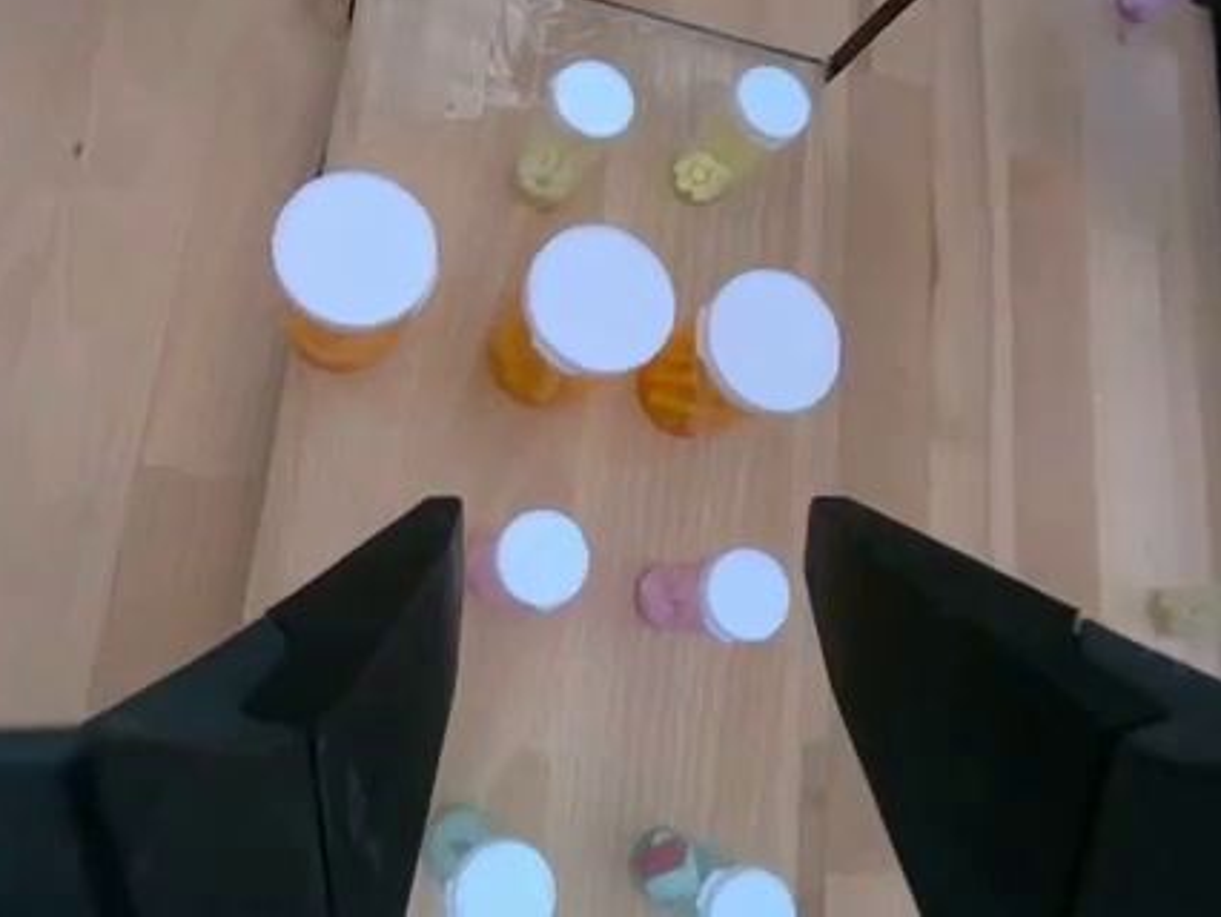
Operator: Out of the pink bottle @ (717,597) and the small pale yellow bottle @ (755,118), which is closer in?
Robot: pink bottle
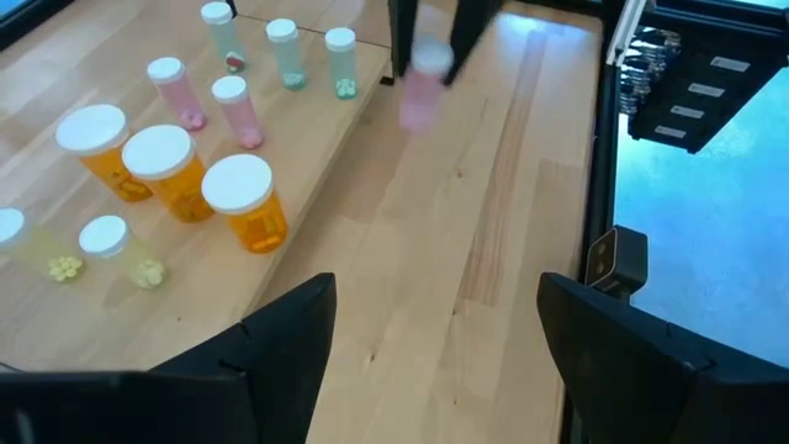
Operator: Out of the small pink medicine bottle @ (432,56) and the orange bottle @ (91,135), which is closer in?
Robot: small pink medicine bottle
